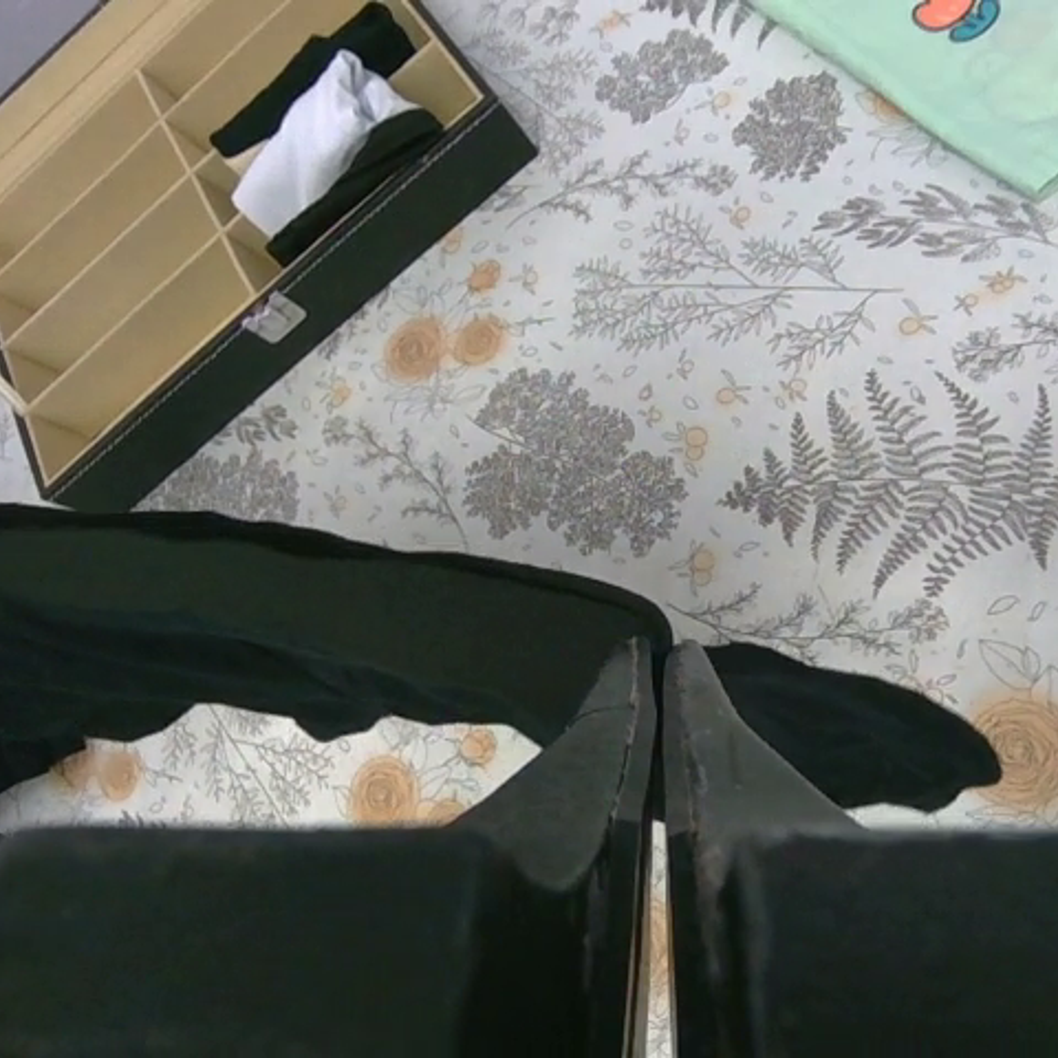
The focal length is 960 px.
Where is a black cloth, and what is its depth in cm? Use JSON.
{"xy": [400, 137], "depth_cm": 48.2}
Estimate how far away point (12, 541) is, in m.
0.252
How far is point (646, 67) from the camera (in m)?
0.518
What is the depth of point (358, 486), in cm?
51.3
